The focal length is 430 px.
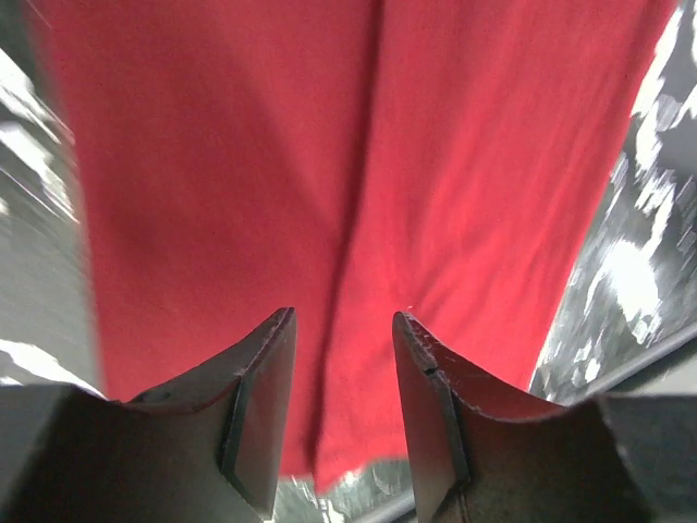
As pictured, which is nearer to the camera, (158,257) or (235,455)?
(235,455)

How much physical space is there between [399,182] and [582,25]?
9.5 centimetres

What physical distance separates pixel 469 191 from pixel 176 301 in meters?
0.130

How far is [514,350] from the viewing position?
241mm

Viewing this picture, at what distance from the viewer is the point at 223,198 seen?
6.09 inches

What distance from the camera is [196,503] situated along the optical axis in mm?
64

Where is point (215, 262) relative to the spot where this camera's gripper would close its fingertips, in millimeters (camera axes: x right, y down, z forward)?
(-50, -21, 15)

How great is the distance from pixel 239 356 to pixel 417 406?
0.152ft

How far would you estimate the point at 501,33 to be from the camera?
6.18 inches

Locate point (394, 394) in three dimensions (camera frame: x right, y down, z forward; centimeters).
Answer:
(2.4, 7.0, 22.8)

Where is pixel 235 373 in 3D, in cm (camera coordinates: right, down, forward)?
(-2.4, 2.2, 8.8)

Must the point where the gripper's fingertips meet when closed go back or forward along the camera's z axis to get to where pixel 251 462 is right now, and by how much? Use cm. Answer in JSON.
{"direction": "back", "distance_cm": 6.3}

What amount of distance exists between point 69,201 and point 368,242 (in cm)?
11.0

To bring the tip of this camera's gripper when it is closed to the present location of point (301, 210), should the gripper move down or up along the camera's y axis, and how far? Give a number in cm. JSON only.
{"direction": "up", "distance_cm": 4.0}

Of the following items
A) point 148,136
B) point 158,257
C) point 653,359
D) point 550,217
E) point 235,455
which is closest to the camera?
point 235,455

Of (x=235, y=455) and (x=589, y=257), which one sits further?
(x=589, y=257)

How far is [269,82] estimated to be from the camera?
14.0 centimetres

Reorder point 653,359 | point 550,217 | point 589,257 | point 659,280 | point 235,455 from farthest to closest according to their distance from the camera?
point 653,359
point 659,280
point 589,257
point 550,217
point 235,455

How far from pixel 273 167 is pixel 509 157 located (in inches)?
3.99

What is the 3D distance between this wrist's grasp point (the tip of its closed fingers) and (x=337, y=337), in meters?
0.046

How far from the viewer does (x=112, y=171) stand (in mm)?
141

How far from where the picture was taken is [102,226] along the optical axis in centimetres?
15.0

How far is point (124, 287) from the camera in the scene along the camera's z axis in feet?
0.535

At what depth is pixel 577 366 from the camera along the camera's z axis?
27.4 cm

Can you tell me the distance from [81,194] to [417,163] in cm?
12.3

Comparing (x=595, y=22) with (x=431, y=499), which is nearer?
(x=431, y=499)

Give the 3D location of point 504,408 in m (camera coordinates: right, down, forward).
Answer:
(0.025, 0.023, 0.068)
